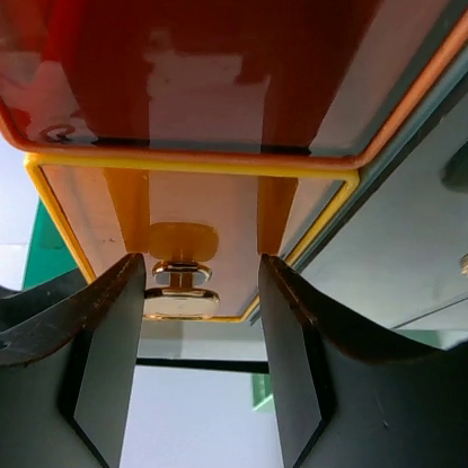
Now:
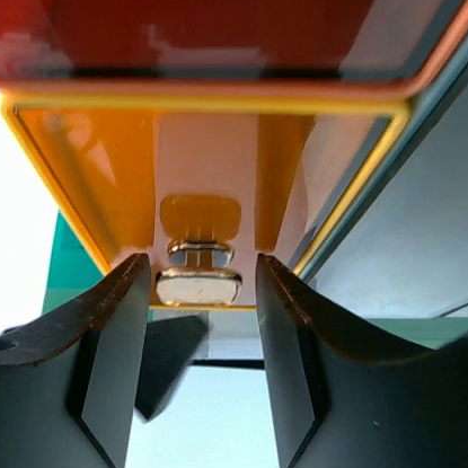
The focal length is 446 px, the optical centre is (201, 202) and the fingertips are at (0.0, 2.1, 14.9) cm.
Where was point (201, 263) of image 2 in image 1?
[183, 282]
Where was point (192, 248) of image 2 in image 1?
[175, 270]
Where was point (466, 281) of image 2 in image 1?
[415, 299]
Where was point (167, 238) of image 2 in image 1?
[153, 259]
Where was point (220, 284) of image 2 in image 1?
[199, 301]
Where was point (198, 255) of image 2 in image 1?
[180, 275]
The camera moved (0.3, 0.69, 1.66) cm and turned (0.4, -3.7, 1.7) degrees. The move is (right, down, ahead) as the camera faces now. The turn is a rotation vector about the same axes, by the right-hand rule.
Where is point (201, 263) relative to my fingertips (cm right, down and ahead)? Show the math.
In image 1: (183, 282)
Lens distortion: too large to triangulate
Depth ≈ 14.3 cm
Right of the camera = (x - centre x) × depth / focal length = (201 - 201) × 14.3 / 446 = 0.0 cm
Down from the camera = (y - centre y) × depth / focal length = (263 - 202) × 14.3 / 446 = 2.0 cm
From the fingertips = (right, down, depth) - fingertips = (0.0, 2.0, 14.3) - (0.0, 2.1, 14.9) = (0.0, -0.1, -0.6) cm
Between the fingers? yes
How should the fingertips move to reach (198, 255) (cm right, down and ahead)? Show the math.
In image 1: (180, 275)
Lens distortion: too large to triangulate
Depth ≈ 13.9 cm
Right of the camera = (x - centre x) × depth / focal length = (198 - 201) × 13.9 / 446 = -0.1 cm
Down from the camera = (y - centre y) × depth / focal length = (255 - 202) × 13.9 / 446 = 1.7 cm
From the fingertips = (right, down, depth) - fingertips = (-0.1, 1.7, 13.9) - (0.0, 2.1, 14.9) = (-0.1, -0.4, -1.0) cm
Between the fingers? maybe
